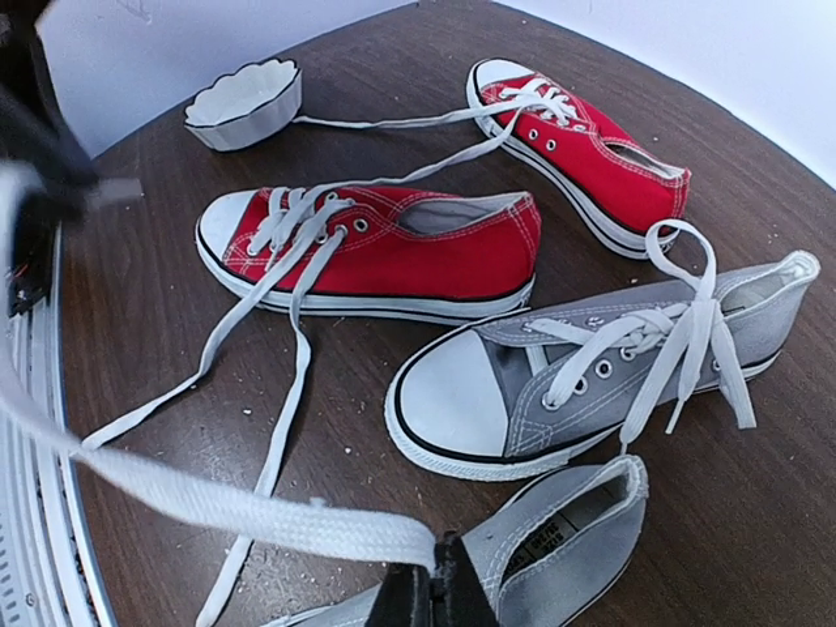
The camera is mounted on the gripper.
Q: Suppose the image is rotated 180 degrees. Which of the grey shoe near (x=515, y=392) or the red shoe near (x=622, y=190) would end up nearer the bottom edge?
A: The red shoe
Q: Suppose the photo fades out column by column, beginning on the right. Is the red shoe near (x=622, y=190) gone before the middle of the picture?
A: Yes
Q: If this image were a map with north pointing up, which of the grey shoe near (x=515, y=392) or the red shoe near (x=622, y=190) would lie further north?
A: The red shoe
